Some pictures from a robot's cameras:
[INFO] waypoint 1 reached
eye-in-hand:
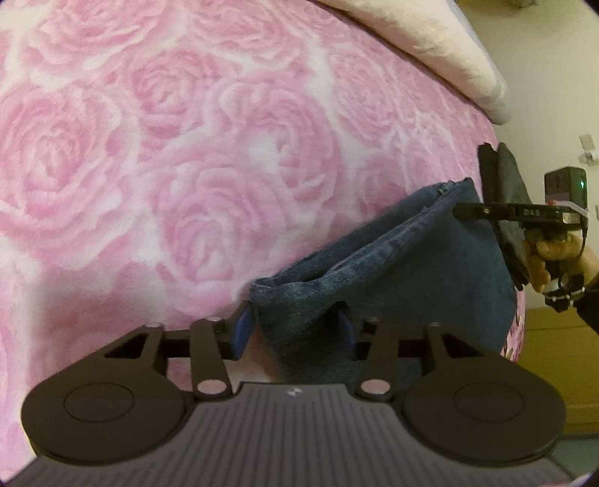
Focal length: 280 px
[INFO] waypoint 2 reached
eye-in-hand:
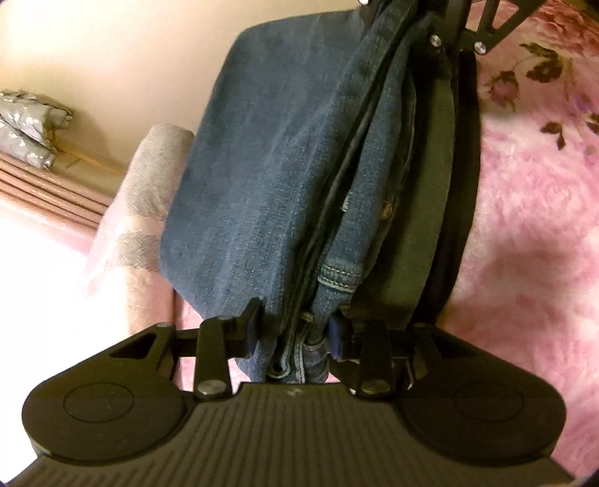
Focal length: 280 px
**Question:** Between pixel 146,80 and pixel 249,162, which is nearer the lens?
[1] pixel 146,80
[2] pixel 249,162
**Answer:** [2] pixel 249,162

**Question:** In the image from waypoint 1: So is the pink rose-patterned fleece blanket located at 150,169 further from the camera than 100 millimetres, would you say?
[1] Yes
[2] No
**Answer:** [1] Yes

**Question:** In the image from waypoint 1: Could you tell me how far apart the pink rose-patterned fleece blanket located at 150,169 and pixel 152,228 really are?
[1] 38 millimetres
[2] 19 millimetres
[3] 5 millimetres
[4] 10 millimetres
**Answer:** [1] 38 millimetres

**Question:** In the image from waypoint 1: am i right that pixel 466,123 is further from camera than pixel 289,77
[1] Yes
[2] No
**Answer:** [1] Yes

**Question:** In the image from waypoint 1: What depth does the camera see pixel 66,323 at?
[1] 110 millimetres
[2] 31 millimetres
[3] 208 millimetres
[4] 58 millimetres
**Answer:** [1] 110 millimetres

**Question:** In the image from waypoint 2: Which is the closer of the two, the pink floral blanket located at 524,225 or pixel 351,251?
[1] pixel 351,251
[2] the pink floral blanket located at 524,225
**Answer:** [1] pixel 351,251

